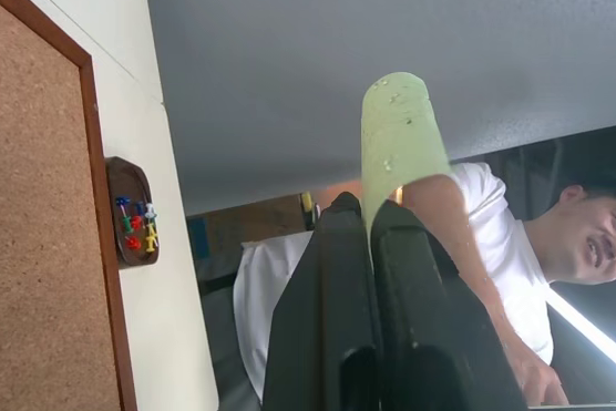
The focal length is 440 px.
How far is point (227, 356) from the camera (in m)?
0.771
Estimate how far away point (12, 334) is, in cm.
18.5
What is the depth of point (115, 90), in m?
0.423
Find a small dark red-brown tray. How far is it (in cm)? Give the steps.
Location: (125, 177)
Edge pixels: (127, 162), (140, 265)
Size in the image = sqrt((140 - 127)^2 + (265 - 162)^2) = 104 px
Real size ≈ 8.6 cm
Distance = focal length * real size / size in the image = 440 * 8.6 / 104 = 36.4 cm
